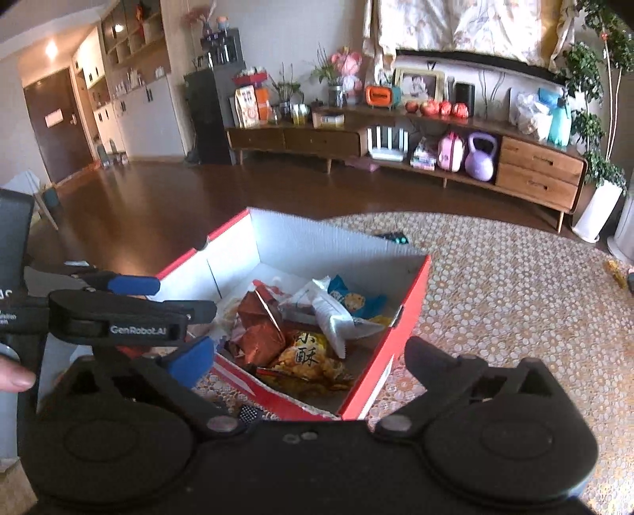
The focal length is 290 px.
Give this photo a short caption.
Box of snacks before a gripper
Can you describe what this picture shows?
A black gripper is in front of an open red and white box of wrapped snacks on a patterned surface, with a wooden cabinet, plants and a dark floor in the room behind.
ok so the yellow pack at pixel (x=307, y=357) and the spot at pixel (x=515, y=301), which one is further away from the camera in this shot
the spot at pixel (x=515, y=301)
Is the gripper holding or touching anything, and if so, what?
It looks like the gripper's jaws are empty, though they are close to the open box.
